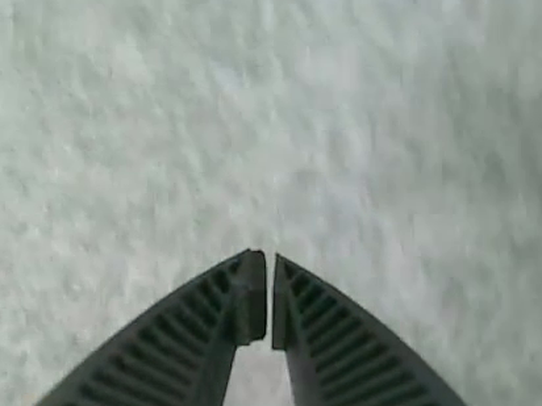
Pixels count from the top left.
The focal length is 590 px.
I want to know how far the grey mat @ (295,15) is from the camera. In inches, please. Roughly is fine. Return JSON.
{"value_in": 7}
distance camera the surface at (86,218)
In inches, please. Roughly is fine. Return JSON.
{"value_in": 8}
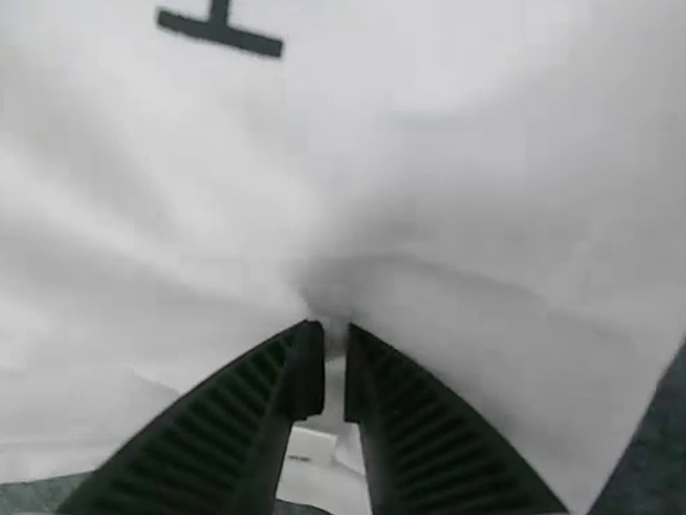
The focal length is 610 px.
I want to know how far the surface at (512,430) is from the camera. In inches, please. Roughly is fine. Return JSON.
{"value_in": 5}
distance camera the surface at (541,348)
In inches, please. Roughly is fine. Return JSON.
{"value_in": 5}
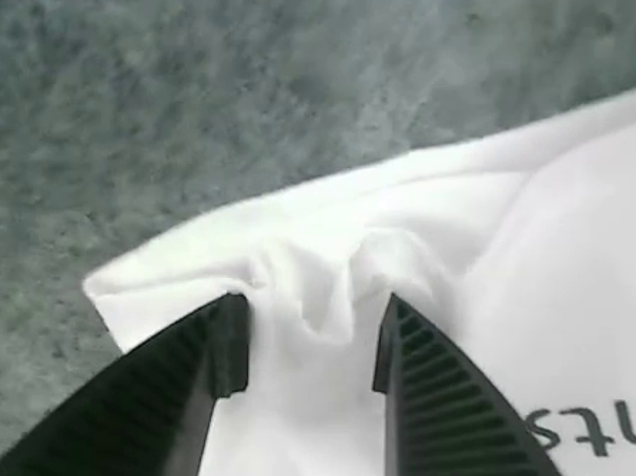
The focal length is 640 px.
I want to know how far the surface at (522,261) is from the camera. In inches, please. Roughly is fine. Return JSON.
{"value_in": 5}
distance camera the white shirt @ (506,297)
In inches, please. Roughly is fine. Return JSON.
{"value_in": 5}
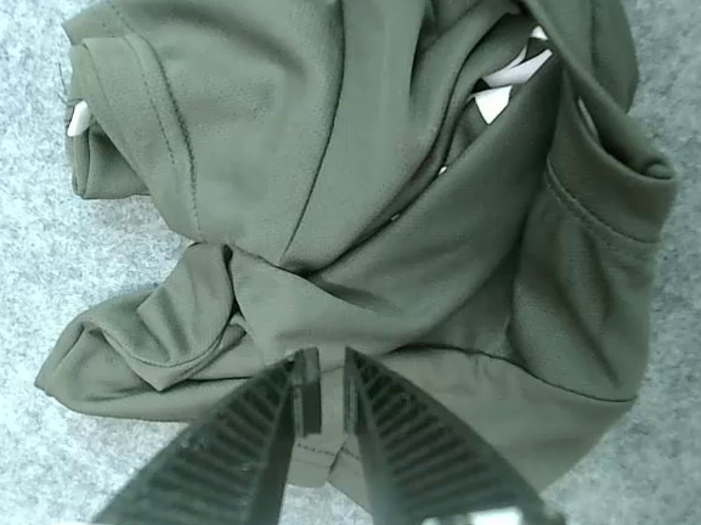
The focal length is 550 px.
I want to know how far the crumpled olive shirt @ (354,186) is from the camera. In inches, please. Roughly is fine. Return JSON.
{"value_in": 6}
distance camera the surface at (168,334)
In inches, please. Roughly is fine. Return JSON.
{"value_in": 7}
